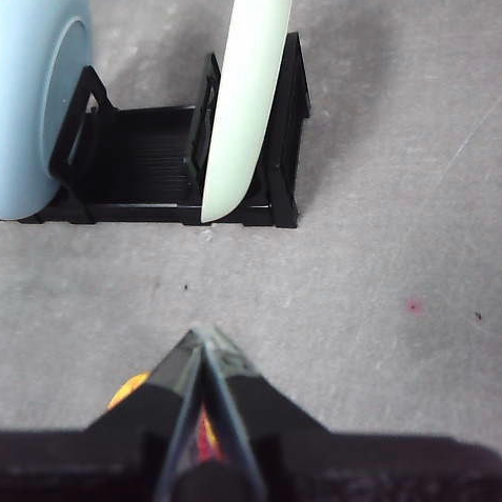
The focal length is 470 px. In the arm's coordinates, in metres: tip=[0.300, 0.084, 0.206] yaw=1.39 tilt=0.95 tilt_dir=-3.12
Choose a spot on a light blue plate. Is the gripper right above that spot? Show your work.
Light blue plate: at (35, 49)
Spot straight below the gripper: (286, 451)
Offset right in the picture ~ -0.113 m
Offset up in the picture ~ 0.201 m
Picture right, in the arm's axes = (cos(yaw), sin(yaw)) = (cos(1.39), sin(1.39)) = (0.180, 0.984)
Picture up, in the arm's axes = (-sin(yaw), cos(yaw)) = (-0.984, 0.180)
Move = offset right * picture right + offset up * picture up = -0.113 * (0.180, 0.984) + 0.201 * (-0.984, 0.180) = (-0.218, -0.075) m
New position = tip + move = (0.300, 0.084) + (-0.218, -0.075) = (0.082, 0.009) m
Length of the move = sqrt((-0.218)**2 + (-0.075)**2) = 0.231 m
Lined up (within 0.02 m)? 0.231 >= 0.02, so no
